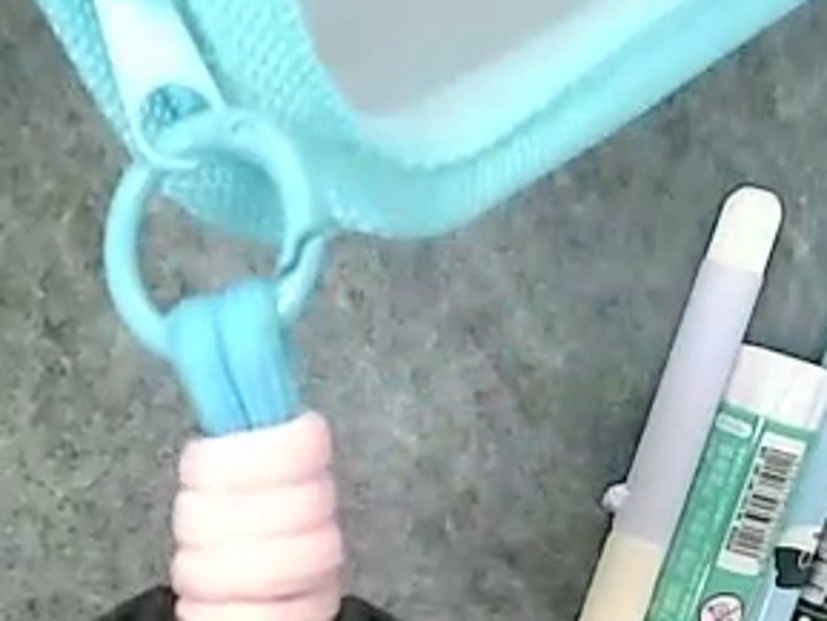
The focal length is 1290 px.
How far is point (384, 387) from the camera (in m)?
0.254
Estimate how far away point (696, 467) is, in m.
0.255
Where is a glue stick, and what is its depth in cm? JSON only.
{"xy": [771, 410], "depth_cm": 24.9}
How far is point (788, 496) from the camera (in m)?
0.252
